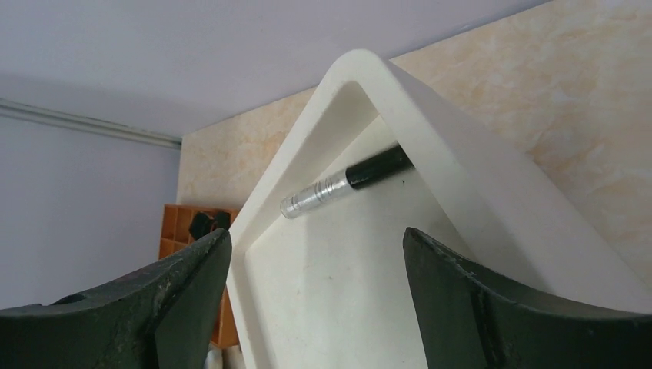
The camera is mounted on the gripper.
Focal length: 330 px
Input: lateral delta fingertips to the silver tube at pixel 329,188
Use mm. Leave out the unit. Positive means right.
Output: 6
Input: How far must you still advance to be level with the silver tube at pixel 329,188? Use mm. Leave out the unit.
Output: 40
